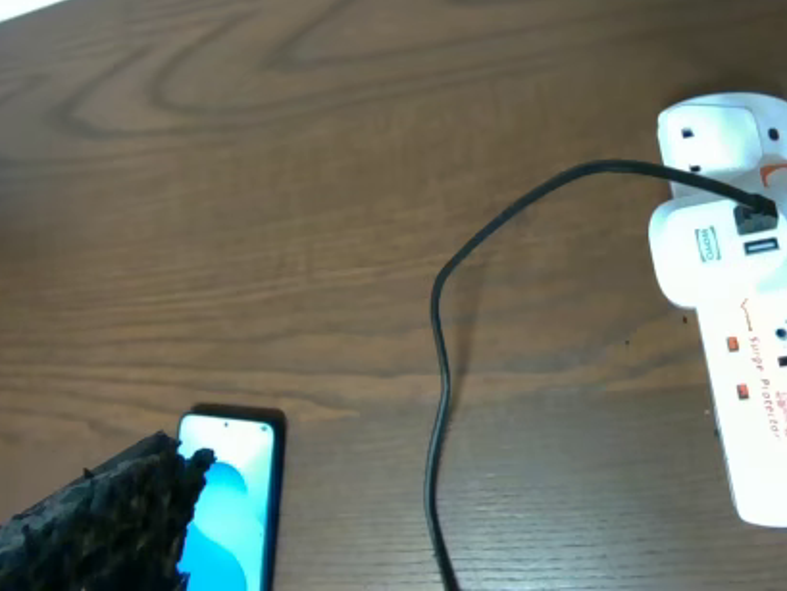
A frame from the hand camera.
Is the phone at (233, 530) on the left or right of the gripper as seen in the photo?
left
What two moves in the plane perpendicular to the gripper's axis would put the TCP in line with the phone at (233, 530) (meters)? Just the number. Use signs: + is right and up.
-0.147, -0.241
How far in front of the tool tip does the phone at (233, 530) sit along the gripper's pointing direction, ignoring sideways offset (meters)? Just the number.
0.194
